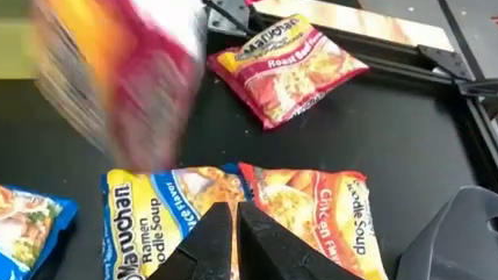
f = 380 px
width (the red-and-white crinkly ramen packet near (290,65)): 4.8 inches.
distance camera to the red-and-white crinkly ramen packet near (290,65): 16.2 inches.
